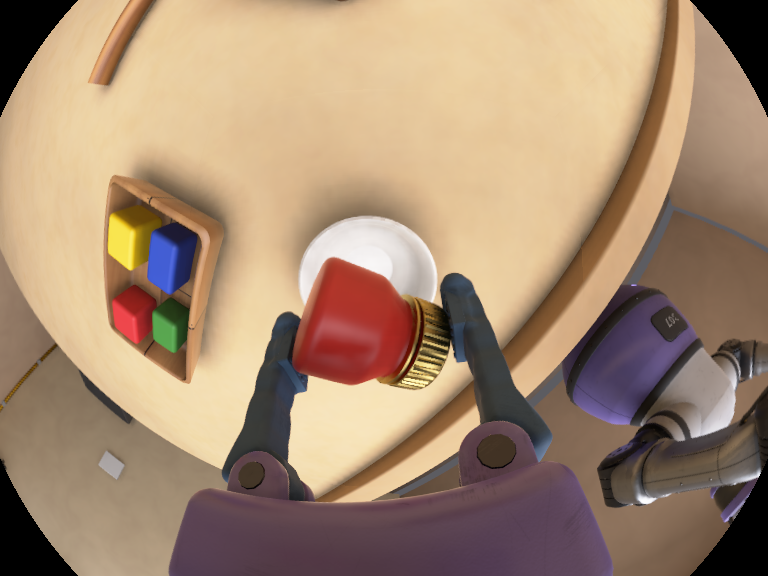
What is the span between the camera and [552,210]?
217 millimetres

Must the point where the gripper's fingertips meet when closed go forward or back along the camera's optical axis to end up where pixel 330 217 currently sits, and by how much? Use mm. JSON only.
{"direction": "forward", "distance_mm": 81}

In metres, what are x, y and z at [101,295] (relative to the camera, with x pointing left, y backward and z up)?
(0.472, -0.231, -0.013)

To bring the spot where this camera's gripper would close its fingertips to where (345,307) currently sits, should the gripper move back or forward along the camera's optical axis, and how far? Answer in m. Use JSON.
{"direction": "back", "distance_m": 0.050}

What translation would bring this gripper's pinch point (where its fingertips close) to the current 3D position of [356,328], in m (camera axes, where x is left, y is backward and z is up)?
(0.003, 0.049, 0.002)

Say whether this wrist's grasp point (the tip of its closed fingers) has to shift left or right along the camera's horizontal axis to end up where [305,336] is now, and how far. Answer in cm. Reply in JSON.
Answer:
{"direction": "left", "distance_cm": 2.1}

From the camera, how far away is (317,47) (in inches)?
5.70

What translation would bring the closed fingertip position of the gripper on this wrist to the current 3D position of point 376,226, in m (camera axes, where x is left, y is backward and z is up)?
(0.000, -0.067, 0.066)

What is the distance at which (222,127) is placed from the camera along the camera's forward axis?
0.17m

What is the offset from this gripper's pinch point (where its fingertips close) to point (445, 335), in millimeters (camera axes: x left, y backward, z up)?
(-32, 31, -4)

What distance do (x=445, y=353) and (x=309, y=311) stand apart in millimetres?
58

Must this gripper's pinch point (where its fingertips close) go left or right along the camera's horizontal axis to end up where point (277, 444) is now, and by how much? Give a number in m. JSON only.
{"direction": "left", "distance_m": 0.030}

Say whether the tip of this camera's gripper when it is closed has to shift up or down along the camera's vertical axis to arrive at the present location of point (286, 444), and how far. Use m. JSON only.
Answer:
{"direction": "down", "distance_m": 0.042}

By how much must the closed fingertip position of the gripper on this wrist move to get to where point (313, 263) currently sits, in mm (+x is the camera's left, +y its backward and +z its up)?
(52, -67, 36)

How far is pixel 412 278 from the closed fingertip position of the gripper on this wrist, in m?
0.10

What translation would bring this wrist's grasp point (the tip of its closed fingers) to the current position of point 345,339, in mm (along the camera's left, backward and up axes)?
(7, 50, -2)

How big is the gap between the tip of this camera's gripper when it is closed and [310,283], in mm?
91

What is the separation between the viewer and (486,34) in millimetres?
138

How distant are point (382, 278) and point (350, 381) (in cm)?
4.3

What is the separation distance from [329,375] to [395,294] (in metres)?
0.04
